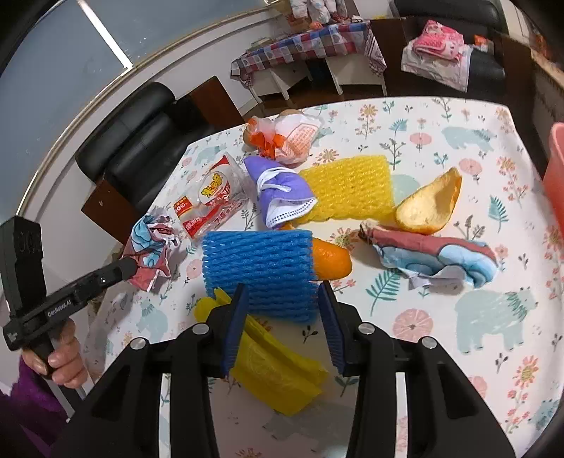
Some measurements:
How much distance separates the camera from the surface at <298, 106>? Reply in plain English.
The depth is 147.1 cm.
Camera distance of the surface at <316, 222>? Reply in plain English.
Estimated at 16.5 cm.
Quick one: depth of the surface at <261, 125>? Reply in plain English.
Roughly 18.4 cm from the viewpoint.
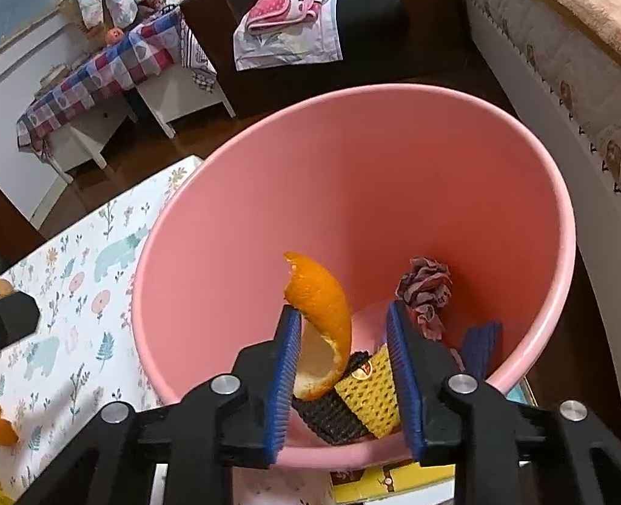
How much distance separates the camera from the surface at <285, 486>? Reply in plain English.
The depth is 20.9 cm.
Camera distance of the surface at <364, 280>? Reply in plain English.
Estimated at 34.6 cm.
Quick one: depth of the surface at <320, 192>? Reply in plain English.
Roughly 28.2 cm from the viewpoint.
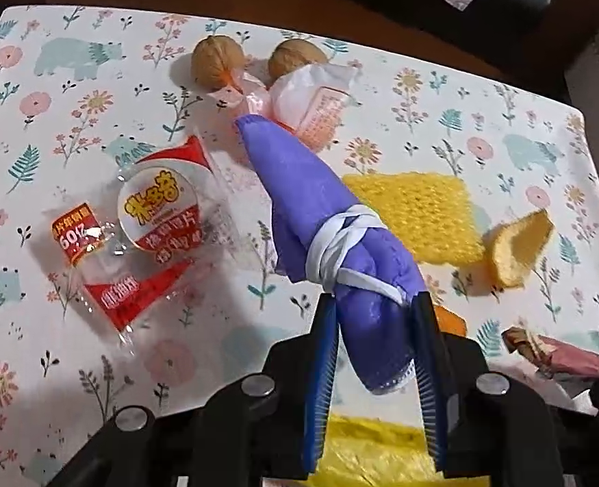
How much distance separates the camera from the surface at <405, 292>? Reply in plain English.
The depth is 12.4 cm.
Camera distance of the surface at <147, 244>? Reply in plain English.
Estimated at 18.0 cm.
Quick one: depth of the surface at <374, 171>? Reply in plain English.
Roughly 25.2 cm from the viewpoint.
